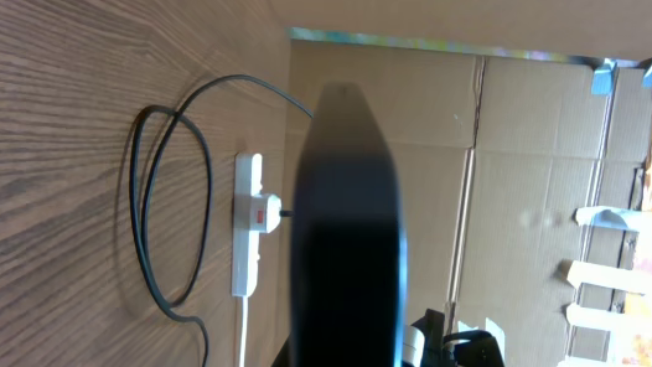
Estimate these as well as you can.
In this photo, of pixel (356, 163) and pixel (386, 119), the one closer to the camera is pixel (356, 163).
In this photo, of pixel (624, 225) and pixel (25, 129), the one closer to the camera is pixel (25, 129).
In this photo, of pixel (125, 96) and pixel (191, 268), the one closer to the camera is pixel (125, 96).
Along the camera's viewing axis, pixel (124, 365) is 11.8 in out.
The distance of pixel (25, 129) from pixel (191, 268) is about 9.8 in.
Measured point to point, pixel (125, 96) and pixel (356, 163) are 10.4 in apart.
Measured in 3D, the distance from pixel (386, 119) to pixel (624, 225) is 24.9 in.
